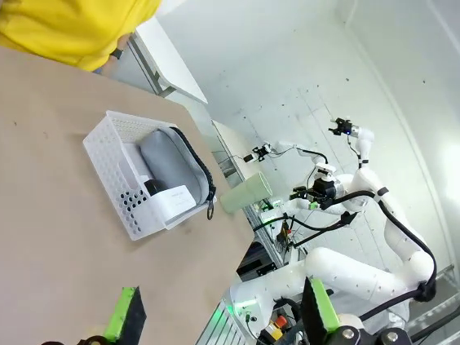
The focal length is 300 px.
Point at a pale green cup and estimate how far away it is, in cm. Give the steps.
Position in the image: (254, 189)
Edge pixels: (239, 184), (249, 204)
Apparent span = √((249 - 239)² + (204 - 184)²) = 22 px
True span ≈ 7.2 cm
Distance = focal length × true span / apparent span = 300 × 7.2 / 22 = 98.2 cm
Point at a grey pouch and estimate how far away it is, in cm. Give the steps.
Position in the image: (170, 157)
Edge pixels: (167, 185), (200, 161)
Apparent span = √((200 - 167)² + (185 - 161)²) = 41 px
True span ≈ 8.8 cm
Distance = focal length × true span / apparent span = 300 × 8.8 / 41 = 64.4 cm
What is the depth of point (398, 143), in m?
2.840
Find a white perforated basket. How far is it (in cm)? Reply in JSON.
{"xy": [113, 151], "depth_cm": 44.5}
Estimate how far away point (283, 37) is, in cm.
311.2
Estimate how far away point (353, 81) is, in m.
2.913
